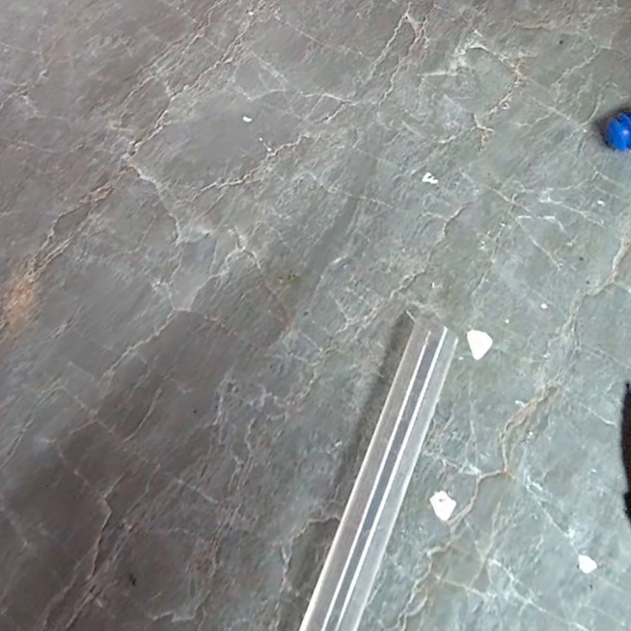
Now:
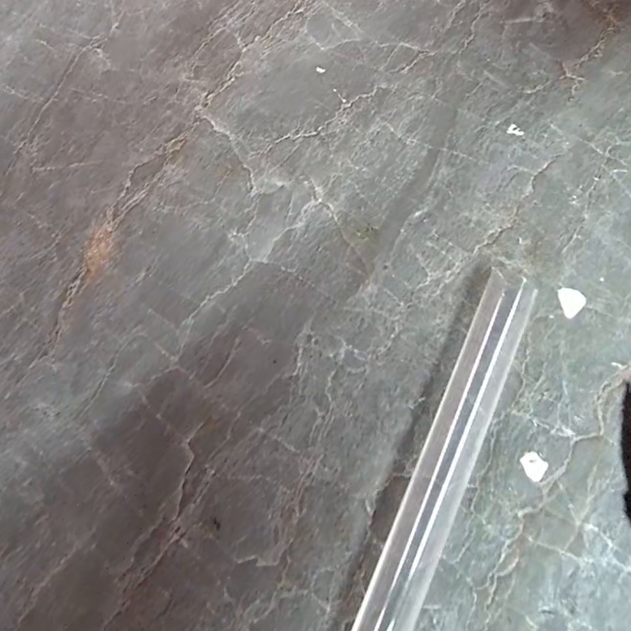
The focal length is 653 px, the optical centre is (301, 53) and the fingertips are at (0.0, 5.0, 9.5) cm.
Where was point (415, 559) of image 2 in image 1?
[343, 603]
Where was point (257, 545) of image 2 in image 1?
[173, 600]
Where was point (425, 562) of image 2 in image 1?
[353, 604]
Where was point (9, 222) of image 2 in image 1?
out of view
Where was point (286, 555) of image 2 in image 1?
[202, 608]
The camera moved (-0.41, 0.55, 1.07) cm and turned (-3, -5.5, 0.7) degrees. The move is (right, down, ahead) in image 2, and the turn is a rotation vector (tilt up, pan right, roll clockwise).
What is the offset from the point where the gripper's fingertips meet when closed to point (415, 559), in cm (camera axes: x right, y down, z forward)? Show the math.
Same point in image 1: (343, 603)
Lens distortion: small
Without the rotation = (343, 603) rotated by (3, 5.5, -0.7) degrees = (410, 552)
Parallax in y = 552 - 559 = -7 px, too small to triangulate
Estimated depth ≈ 18.9 cm
Right of the camera ≈ 3.3 cm
Down from the camera ≈ 13.8 cm
From the fingertips = (right, down, depth) - fingertips = (3.3, 13.8, 18.9) - (0.0, 5.0, 9.5) = (3.3, 8.8, 9.4) cm
Is that point where the fingertips would close? no
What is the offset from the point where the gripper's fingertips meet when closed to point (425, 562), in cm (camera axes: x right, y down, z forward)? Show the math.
Same point in image 1: (353, 604)
Lens distortion: small
Without the rotation = (353, 604) rotated by (3, 5.5, -0.7) degrees = (420, 553)
Parallax in y = 553 - 562 = -9 px, too small to triangulate
Estimated depth ≈ 18.8 cm
Right of the camera ≈ 3.6 cm
Down from the camera ≈ 13.7 cm
From the fingertips = (right, down, depth) - fingertips = (3.6, 13.7, 18.8) - (0.0, 5.0, 9.5) = (3.6, 8.7, 9.3) cm
Is that point where the fingertips would close? no
